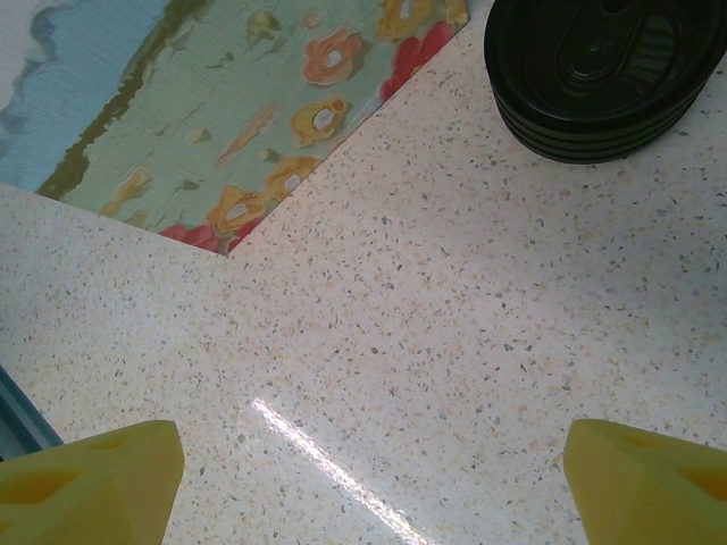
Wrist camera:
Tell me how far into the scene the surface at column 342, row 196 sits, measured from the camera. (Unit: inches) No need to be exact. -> 11 in
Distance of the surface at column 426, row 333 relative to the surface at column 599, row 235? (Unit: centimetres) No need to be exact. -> 10 cm
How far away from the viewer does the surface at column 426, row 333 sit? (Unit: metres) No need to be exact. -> 0.24 m
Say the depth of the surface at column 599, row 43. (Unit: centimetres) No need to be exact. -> 19 cm
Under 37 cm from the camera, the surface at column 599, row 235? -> Yes
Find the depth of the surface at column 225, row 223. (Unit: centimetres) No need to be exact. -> 27 cm
